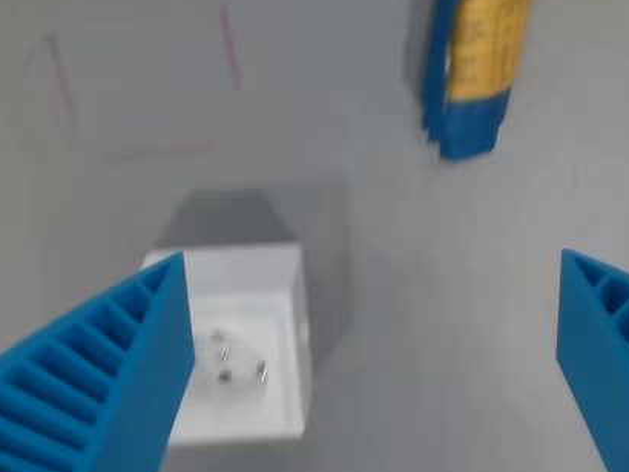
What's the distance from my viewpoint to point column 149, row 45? 0.358 metres
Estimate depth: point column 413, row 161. 0.370 metres
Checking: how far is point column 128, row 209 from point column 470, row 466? 0.192 metres
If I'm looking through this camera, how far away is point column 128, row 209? 0.382 metres
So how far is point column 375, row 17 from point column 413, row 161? 0.058 metres
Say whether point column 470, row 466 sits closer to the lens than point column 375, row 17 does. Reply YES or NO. NO
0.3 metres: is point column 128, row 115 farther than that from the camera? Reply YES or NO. YES
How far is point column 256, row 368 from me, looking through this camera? 0.356 metres
